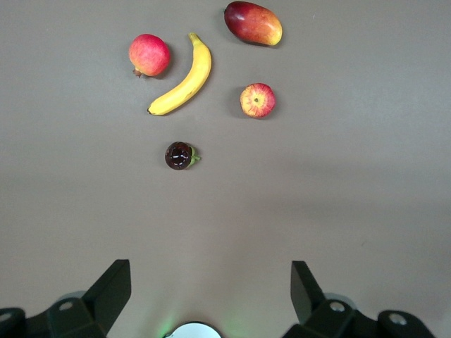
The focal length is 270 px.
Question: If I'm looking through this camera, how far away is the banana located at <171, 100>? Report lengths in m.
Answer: The depth of the banana located at <171, 100> is 0.575 m.

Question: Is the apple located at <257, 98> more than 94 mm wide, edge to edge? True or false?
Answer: False.

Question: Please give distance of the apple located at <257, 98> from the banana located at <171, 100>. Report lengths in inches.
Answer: A string stretched from the apple located at <257, 98> to the banana located at <171, 100> would measure 7.1 in.

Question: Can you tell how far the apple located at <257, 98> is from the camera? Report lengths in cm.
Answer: Measured from the camera, the apple located at <257, 98> is 54.1 cm away.

